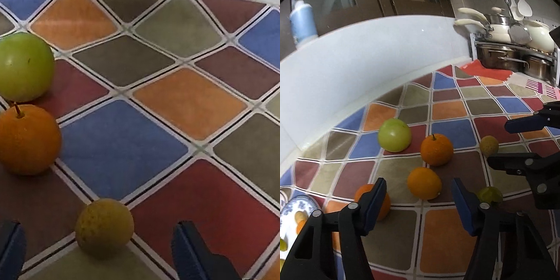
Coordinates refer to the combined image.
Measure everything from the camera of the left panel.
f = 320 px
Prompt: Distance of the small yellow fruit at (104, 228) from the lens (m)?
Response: The depth is 0.137 meters.

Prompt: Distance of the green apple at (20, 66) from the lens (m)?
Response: The depth is 0.203 meters.

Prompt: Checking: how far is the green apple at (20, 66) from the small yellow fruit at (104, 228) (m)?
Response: ~0.123 meters

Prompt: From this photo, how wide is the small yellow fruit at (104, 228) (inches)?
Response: Maybe 1.2 inches.

